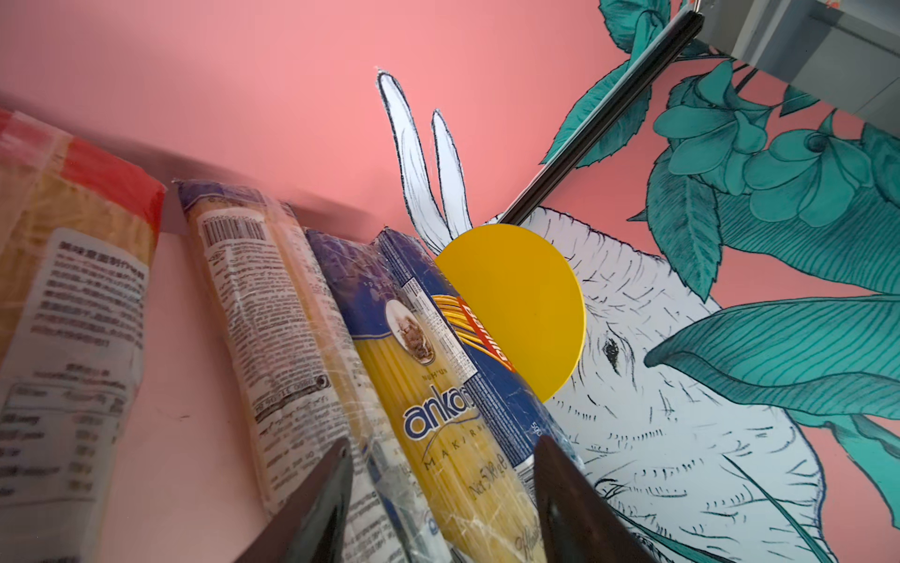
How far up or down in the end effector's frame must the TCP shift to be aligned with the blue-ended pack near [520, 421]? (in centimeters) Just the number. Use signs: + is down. 11.8
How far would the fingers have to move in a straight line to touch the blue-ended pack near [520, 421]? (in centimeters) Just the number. 17.1
